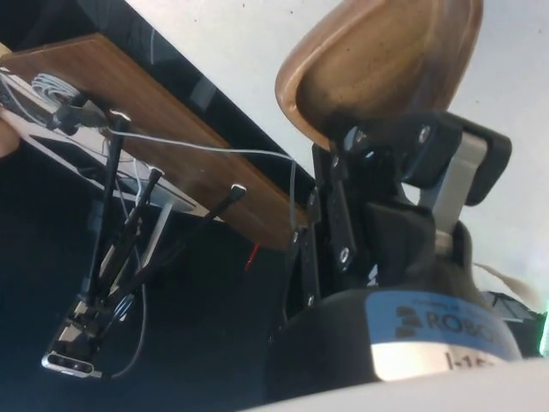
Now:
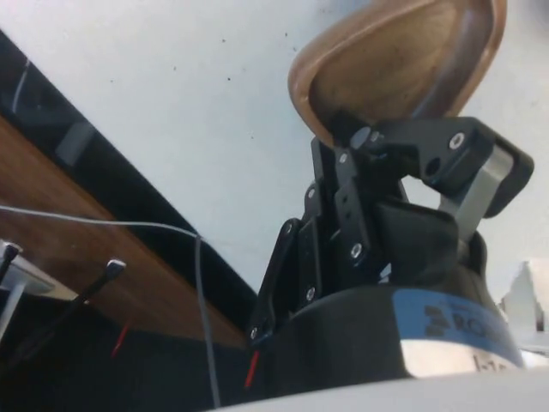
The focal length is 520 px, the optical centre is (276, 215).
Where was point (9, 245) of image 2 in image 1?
[153, 168]
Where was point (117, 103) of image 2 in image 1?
[207, 43]
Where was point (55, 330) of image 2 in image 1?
[188, 243]
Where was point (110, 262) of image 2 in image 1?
[233, 185]
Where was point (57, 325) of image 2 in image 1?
[189, 239]
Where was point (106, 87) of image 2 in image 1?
[196, 29]
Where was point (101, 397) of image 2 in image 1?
[235, 304]
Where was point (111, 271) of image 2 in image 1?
[235, 194]
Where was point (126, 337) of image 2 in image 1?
[256, 254]
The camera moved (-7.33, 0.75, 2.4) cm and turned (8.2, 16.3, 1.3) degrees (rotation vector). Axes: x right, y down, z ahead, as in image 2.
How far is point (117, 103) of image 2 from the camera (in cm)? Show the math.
In image 1: (207, 43)
Lens distortion: small
With the camera's turn undone = (207, 43) rotated by (-8.2, -16.3, -1.3) degrees = (48, 116)
Disparity in x = 48 - 117 = -69 px
Pixels from centre = 48 - 276 = -228 px
Depth = (focal length × move right - pixels from centre × move ahead) / disparity = (520 × (-7.33) - (-228) × 2.4) / (-69) = (-3811.6 - (-547.2)) / (-69) = -3264.4 / (-69) = 47.3 cm
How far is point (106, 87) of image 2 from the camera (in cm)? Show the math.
In image 1: (196, 29)
Lens distortion: small
With the camera's turn undone = (196, 29) rotated by (-8.2, -16.3, -1.3) degrees = (36, 101)
Disparity in x = 36 - 106 = -70 px
Pixels from centre = 36 - 276 = -240 px
Depth = (focal length × move right - pixels from centre × move ahead) / disparity = (520 × (-7.33) - (-240) × 2.4) / (-70) = (-3811.6 - (-576)) / (-70) = -3235.6 / (-70) = 46.2 cm
